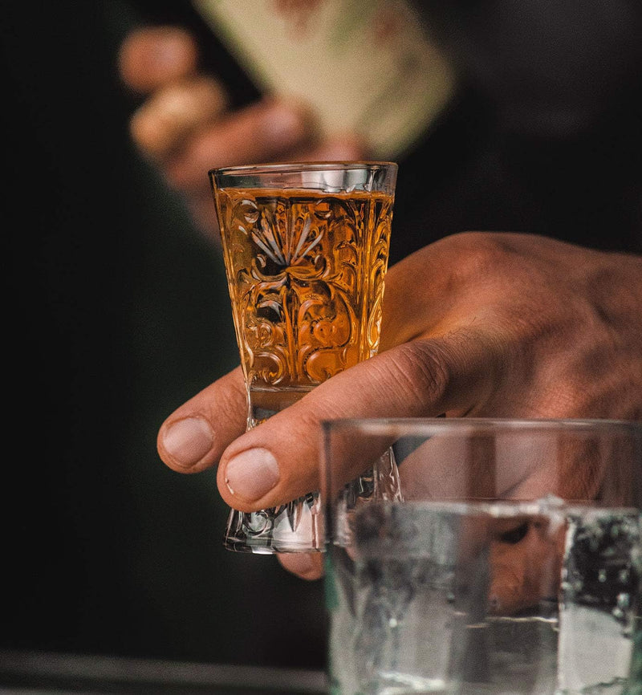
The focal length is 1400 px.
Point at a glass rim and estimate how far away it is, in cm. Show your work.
Location: (302, 168)
Opposite edges: (208, 172), (397, 164)
Span in pixels = sqrt((397 - 208)^2 + (172 - 164)^2) = 189 px
Real span ≈ 4.6 cm
Depth = focal length * real span / span in pixels = 1400 * 4.6 / 189 = 34.1 cm
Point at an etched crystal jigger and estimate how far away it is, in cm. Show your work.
Location: (302, 303)
Opposite edges: (290, 550), (312, 165)
Span in pixels = sqrt((312 - 290)^2 + (550 - 165)^2) = 386 px
Real span ≈ 9.6 cm
Depth = focal length * real span / span in pixels = 1400 * 9.6 / 386 = 34.8 cm
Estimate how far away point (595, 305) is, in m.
0.428
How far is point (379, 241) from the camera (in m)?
0.357
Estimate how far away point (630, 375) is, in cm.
41.6
